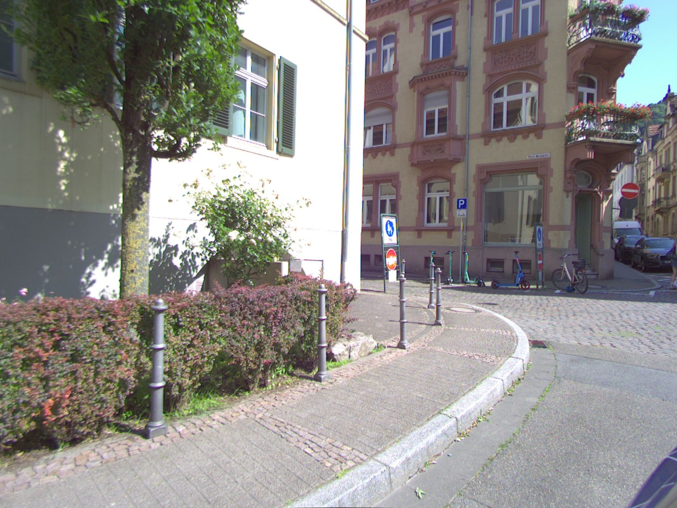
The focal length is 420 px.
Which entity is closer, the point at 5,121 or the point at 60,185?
the point at 5,121

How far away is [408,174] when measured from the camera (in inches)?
752

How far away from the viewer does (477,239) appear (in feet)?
56.5

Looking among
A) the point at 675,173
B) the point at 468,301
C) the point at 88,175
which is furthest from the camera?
the point at 675,173

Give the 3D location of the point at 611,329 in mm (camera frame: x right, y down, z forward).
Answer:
(4714, 1256, 7202)

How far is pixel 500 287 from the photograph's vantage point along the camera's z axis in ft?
45.6

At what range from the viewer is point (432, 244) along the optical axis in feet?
60.2

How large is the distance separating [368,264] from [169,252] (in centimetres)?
1430

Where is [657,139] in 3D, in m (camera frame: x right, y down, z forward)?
(41.07, -14.24, 53.43)

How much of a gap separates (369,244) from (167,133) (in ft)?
53.3

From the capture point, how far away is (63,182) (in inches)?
212

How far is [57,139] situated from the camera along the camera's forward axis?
531 centimetres

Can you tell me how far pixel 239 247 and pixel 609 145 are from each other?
14.8 m

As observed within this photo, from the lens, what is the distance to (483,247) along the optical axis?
669 inches

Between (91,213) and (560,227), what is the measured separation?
15.1m

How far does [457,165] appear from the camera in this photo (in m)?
17.7

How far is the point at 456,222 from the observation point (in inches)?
701

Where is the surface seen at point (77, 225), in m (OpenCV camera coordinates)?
(-3.41, -0.36, 5.53)

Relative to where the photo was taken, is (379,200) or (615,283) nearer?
(615,283)

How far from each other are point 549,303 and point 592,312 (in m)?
1.14

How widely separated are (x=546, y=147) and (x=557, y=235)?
10.6ft

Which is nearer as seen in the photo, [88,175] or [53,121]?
[53,121]

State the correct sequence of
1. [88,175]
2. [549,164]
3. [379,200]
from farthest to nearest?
[379,200]
[549,164]
[88,175]
